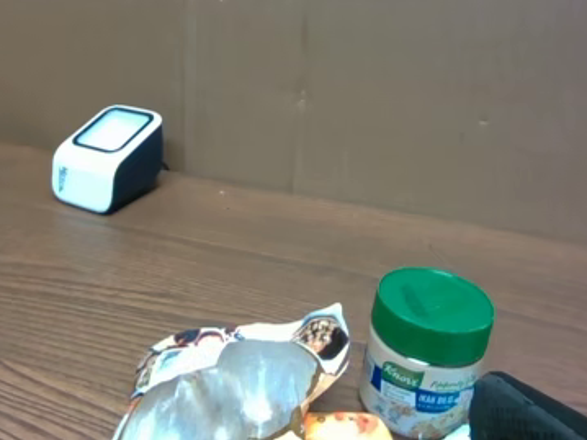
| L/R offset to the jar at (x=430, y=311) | 118 millimeters to the right |
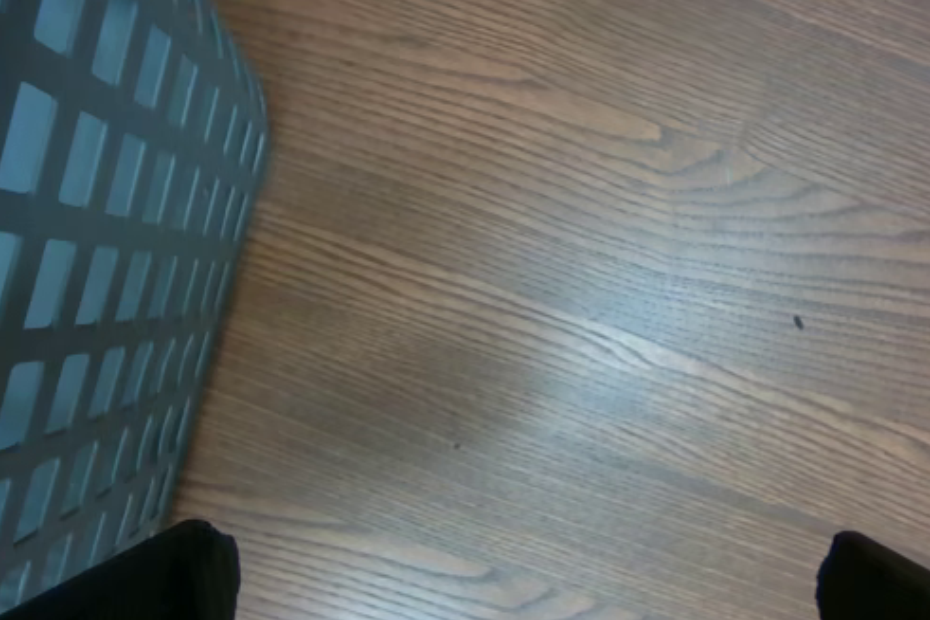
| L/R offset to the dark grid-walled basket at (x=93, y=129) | 126 millimeters to the left |
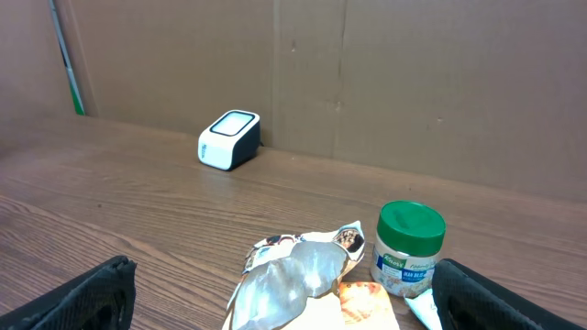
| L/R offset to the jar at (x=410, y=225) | 119 millimeters to the right |
